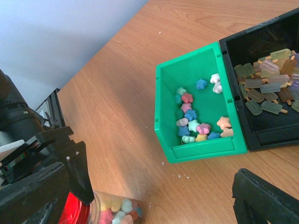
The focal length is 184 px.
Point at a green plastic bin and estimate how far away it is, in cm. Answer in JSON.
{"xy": [187, 74], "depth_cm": 36.3}
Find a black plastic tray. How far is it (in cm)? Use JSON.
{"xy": [243, 48], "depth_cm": 30.7}
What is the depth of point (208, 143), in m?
0.267
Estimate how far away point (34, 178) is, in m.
0.072
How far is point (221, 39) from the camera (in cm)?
30.2
